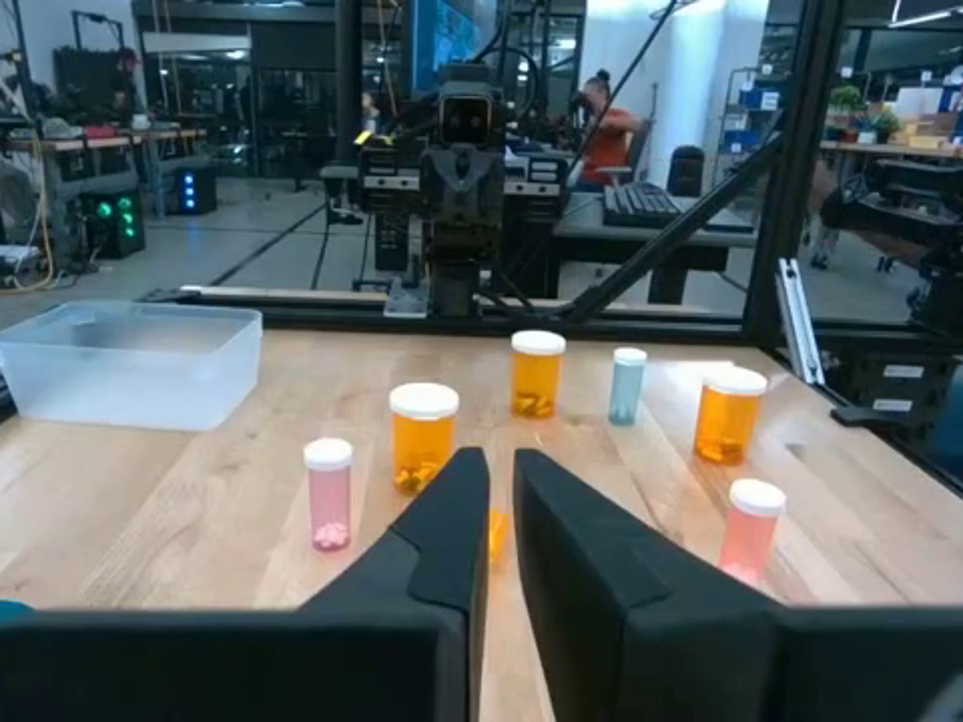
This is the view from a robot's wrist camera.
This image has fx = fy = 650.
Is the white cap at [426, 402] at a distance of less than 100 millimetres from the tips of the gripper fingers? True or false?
False.

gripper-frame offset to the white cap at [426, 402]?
Left by 22 millimetres / down by 109 millimetres / forward by 291 millimetres.

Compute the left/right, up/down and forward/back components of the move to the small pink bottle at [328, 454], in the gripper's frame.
Left by 74 millimetres / down by 112 millimetres / forward by 224 millimetres.

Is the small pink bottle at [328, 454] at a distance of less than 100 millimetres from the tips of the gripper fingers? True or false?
False.

